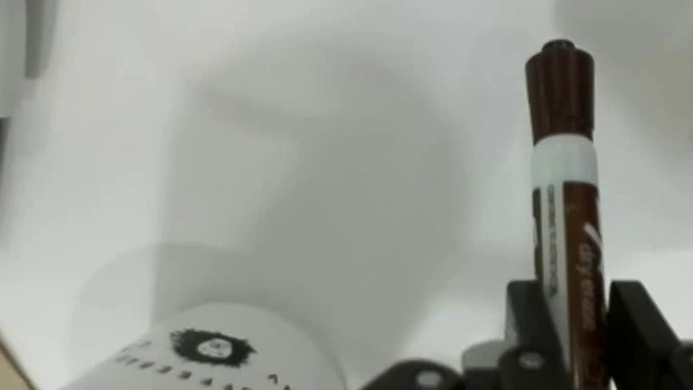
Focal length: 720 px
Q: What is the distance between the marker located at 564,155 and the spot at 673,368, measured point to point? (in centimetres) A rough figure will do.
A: 6 centimeters
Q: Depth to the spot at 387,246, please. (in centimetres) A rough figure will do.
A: 23 centimeters
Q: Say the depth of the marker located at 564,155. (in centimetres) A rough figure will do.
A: 17 centimeters
